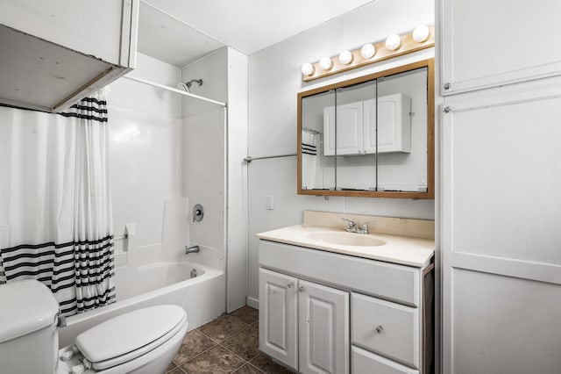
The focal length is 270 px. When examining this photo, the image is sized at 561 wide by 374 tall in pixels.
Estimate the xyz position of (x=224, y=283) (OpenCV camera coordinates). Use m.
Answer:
(-0.48, 0.83, 2.38)

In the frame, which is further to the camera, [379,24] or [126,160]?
[126,160]

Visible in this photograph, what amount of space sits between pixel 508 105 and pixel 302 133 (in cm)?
122

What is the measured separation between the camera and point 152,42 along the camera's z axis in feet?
7.60

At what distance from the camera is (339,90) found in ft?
6.21

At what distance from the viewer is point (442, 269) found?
1.25m

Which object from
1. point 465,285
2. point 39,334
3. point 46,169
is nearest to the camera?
point 39,334

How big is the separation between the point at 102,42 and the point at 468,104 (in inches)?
53.7

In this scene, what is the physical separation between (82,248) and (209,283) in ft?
3.03

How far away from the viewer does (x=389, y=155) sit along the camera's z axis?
1687 mm

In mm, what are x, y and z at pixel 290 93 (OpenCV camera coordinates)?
(82, -762, 2236)

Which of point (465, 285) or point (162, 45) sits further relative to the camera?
point (162, 45)

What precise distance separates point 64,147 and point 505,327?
2.46 m

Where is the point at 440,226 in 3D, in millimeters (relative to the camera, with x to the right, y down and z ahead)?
(738, 180, 1264)

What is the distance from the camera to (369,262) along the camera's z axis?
128 centimetres

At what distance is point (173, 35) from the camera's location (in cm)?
221

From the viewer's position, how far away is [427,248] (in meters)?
1.38

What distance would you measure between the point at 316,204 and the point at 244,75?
138 cm

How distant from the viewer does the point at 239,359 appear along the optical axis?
1768mm

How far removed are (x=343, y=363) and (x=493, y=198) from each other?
3.36 feet

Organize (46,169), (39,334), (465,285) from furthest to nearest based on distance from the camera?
1. (46,169)
2. (465,285)
3. (39,334)

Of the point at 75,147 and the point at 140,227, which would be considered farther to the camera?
the point at 140,227

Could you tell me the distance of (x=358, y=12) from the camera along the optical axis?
189cm
